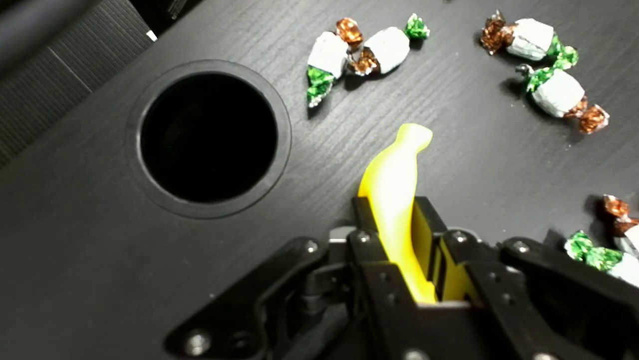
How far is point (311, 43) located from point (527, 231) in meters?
0.165

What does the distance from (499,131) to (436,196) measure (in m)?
0.056

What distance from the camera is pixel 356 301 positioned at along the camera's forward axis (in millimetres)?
107

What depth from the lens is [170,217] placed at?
0.194 m

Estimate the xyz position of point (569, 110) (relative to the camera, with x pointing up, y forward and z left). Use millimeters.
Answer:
(41, 213, -144)

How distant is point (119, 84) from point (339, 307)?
0.557 ft

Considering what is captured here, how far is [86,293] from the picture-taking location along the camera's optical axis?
185mm

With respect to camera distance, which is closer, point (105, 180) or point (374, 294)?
point (374, 294)

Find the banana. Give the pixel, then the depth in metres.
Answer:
(392, 174), 0.170 metres

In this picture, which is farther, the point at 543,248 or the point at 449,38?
the point at 449,38

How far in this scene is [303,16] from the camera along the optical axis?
21.7cm

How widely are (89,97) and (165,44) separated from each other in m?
0.050

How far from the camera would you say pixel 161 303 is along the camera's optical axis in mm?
187

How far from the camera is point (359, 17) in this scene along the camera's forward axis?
22.0 centimetres

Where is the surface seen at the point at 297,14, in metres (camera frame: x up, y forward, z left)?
(0.098, 0.217, 0.015)

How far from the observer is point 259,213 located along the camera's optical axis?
19.8 cm

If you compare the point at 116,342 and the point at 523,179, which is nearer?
the point at 116,342

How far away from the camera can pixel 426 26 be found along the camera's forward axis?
0.731 ft
